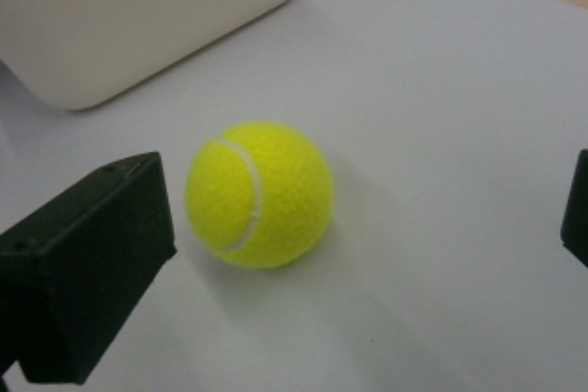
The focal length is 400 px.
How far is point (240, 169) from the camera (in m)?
0.154
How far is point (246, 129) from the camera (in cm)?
16.6
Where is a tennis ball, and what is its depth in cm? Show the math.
Pixel: (259, 185)
Edge pixels: (185, 194), (332, 194)
Apparent span = 332 - 185 = 147 px
Actual span ~ 6.1 cm
Depth = focal length * actual span / apparent span = 400 * 6.1 / 147 = 16.6 cm
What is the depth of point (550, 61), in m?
0.273
